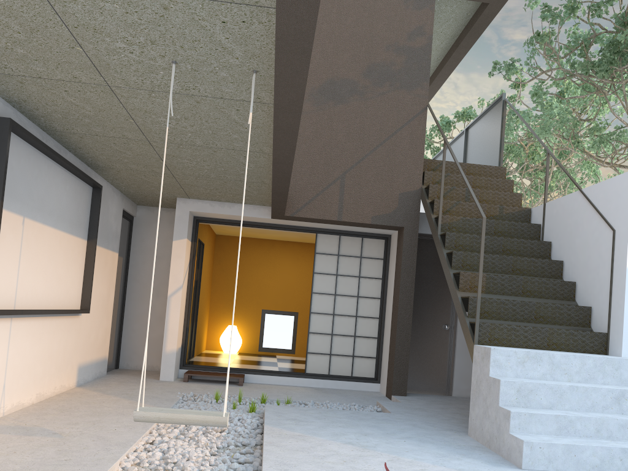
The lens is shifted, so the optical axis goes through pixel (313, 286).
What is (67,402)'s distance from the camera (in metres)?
4.68

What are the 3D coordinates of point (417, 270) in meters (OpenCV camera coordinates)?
(1.31, -0.20, 6.82)

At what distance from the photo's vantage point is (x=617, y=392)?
392 centimetres

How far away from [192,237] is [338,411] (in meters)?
3.14

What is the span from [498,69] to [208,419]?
6831 millimetres

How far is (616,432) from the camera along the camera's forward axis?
3711 mm

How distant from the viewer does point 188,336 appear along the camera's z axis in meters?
7.33

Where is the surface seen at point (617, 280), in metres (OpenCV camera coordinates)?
(2.49, -0.05, 4.45)

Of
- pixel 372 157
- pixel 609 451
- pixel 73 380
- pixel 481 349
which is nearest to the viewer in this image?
pixel 609 451

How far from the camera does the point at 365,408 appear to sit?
5.60m

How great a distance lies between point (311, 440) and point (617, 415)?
2.18 m

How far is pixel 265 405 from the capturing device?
196 inches

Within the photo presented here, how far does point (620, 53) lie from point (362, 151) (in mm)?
3299

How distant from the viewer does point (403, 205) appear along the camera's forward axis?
6405mm

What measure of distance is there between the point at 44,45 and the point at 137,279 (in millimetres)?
4715

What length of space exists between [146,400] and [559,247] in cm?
428

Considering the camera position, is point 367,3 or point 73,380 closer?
point 73,380

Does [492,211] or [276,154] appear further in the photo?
[492,211]

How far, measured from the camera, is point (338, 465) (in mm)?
3178

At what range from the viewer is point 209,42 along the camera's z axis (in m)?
2.58

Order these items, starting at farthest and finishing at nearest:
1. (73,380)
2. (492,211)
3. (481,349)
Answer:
(492,211) → (73,380) → (481,349)

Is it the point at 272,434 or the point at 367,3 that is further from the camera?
the point at 367,3

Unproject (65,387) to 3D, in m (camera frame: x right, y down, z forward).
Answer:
(-2.38, 0.97, 5.18)
